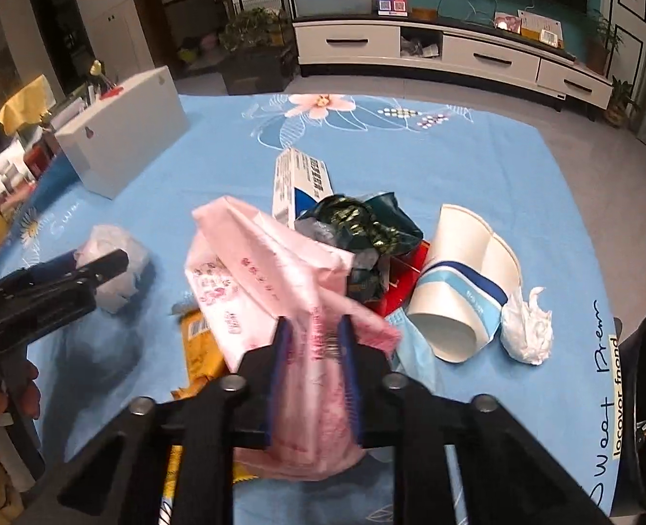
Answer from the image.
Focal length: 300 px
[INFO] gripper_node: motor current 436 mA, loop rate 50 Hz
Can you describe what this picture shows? A black gripper reaches over a pile of used wrappers, paper cups and crumpled tissues on a table with a blue floral cover, with a low white cabinet in the background.
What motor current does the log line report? 436 mA
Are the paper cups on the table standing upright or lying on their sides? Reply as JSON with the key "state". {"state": "lying on their sides"}
I want to know how far the crumpled tissue at pixel (528, 327) is from the camera. I need it in cm. 15.2 centimetres
Which one is less deep in the scene, the paper cup at pixel (460, 283) or the pink packet at pixel (260, 274)? the pink packet
Give me the depth of the long white box at pixel (299, 181). I need it in cm. 23.8 centimetres
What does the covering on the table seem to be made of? Fabric or cloth
